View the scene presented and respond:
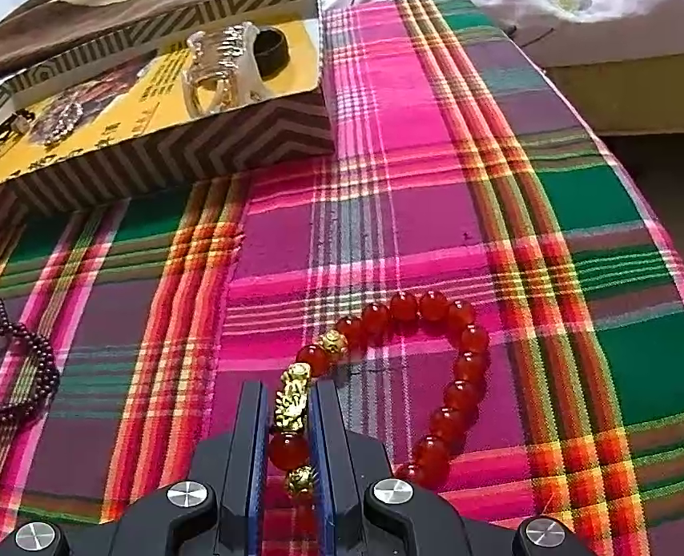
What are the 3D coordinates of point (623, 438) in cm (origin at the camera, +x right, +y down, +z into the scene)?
(8.1, 4.5, 11.9)

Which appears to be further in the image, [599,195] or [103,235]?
[103,235]

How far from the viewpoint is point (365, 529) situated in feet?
0.242

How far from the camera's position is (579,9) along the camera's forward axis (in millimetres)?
519

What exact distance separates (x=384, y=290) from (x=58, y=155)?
0.841 ft

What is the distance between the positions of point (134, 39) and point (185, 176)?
24.7 centimetres

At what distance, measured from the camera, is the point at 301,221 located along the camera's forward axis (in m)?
0.201

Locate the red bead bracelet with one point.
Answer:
[447,368]

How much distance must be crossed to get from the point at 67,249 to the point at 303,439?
17.6cm

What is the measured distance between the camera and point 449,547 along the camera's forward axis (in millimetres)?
65

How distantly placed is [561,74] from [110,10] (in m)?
0.781

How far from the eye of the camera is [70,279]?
20.7cm

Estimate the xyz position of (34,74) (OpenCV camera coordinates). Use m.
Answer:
(-0.299, -0.204, 0.389)

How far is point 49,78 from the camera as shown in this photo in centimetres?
39.4

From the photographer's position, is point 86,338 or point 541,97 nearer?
point 86,338

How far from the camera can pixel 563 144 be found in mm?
207

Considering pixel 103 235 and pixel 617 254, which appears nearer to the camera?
pixel 617 254

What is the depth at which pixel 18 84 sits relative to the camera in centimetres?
39.3
